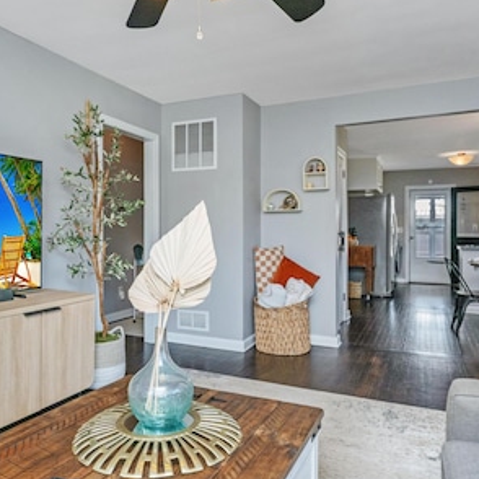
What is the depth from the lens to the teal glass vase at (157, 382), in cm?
141.4
